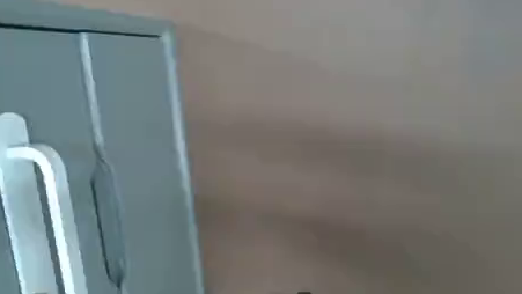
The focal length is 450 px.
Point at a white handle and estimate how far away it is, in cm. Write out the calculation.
Location: (12, 151)
Opposite edges: (17, 268), (80, 255)
Span in pixels = √((80 − 17)² + (268 − 255)²) = 64 px
True span ≈ 3.9 cm
Depth = focal length × true span / span in pixels = 450 × 3.9 / 64 = 27.4 cm
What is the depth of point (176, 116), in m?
0.493
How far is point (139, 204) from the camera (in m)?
0.418
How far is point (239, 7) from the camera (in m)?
0.459
